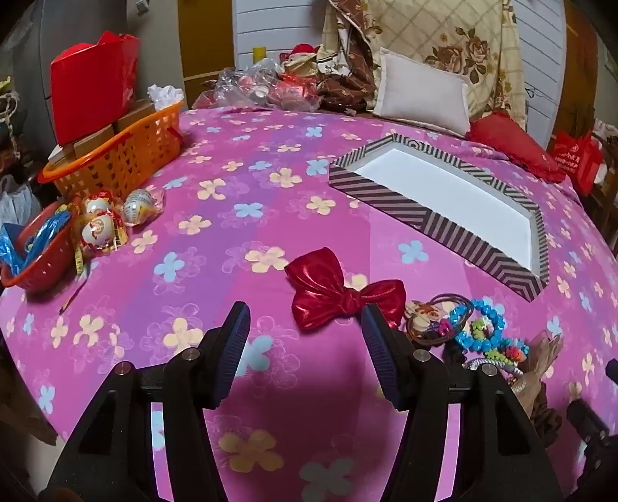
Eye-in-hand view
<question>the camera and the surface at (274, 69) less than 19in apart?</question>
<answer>No</answer>
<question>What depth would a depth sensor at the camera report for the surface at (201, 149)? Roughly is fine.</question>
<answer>18in</answer>
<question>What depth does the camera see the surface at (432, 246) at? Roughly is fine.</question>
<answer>10in</answer>
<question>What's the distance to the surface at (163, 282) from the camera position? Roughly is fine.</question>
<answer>9in</answer>
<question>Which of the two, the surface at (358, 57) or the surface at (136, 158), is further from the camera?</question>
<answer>The surface at (358, 57)</answer>
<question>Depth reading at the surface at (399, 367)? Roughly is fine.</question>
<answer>3in</answer>
